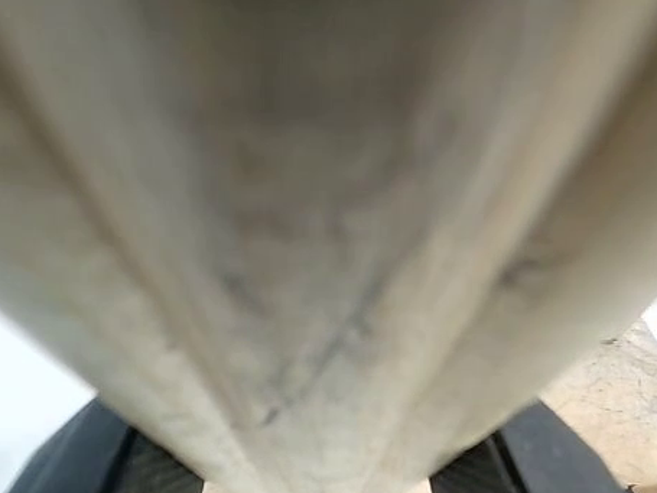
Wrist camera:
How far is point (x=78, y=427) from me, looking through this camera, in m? Approximately 0.062 m.
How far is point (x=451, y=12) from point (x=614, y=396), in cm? Approximately 17.6 cm.
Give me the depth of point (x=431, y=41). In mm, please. Approximately 37 mm.
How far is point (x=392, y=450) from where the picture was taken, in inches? Approximately 2.6 in.
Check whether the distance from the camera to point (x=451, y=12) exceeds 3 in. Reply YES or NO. NO.
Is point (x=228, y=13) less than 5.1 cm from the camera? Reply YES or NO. YES.
